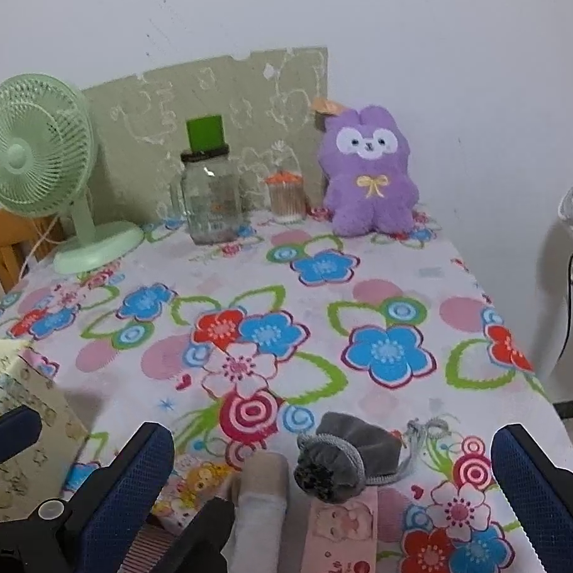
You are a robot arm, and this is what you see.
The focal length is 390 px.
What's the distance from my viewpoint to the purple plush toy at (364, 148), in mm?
521 mm
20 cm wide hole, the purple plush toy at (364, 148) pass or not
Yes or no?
Yes
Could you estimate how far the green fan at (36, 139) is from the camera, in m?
0.35 m
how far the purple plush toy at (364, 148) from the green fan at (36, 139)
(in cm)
46 cm
